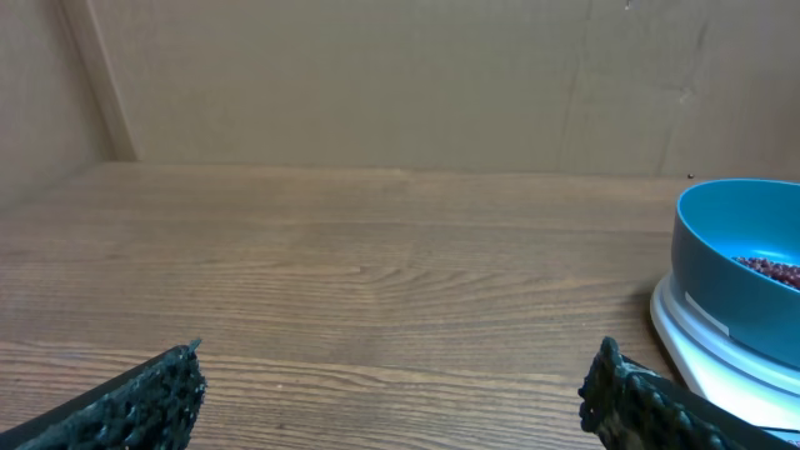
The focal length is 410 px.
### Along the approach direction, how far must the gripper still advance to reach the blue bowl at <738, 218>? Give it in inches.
around 9.2 in

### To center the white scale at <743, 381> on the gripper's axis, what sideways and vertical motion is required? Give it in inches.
right: 8.6 in / down: 5.1 in

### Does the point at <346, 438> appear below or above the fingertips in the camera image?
below

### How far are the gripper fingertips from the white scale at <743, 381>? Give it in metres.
around 0.279 m

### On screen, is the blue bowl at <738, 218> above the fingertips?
yes

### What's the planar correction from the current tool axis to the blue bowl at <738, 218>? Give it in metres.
right: 0.281 m / down: 0.069 m

